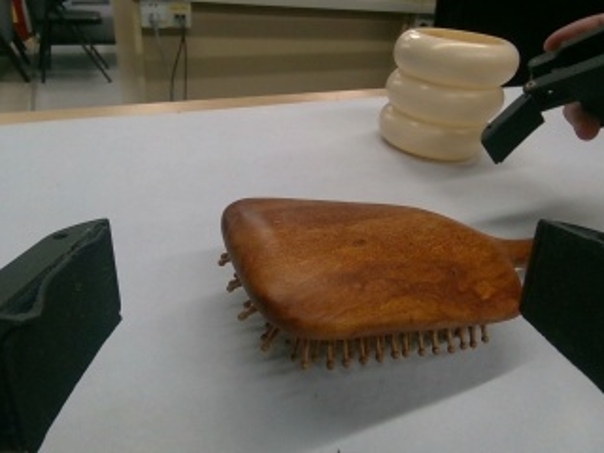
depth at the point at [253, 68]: 161.4 cm
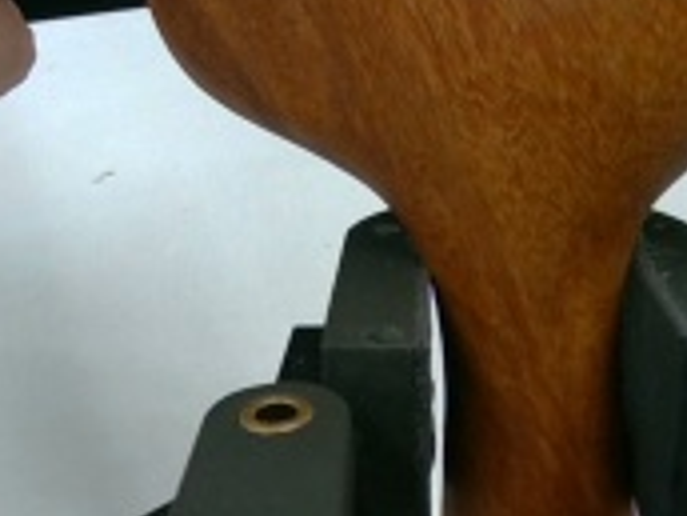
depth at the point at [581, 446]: 8.6 cm
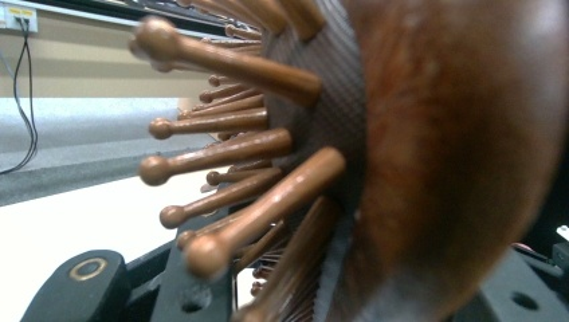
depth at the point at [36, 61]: 113.7 cm
